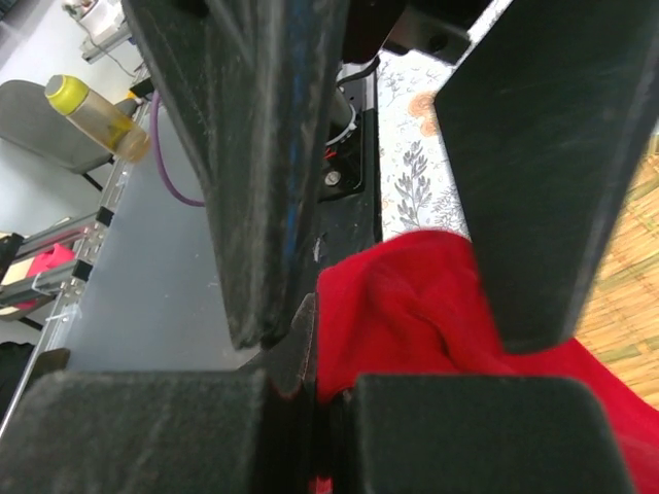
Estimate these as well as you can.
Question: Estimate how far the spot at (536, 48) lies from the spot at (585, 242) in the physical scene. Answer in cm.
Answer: 4.2

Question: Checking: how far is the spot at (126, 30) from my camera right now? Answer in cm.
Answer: 111.7

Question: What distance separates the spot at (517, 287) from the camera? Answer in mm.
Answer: 80

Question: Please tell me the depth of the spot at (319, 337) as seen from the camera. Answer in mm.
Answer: 101

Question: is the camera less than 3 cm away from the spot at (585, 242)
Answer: No.

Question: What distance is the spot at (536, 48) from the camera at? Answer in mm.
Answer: 82

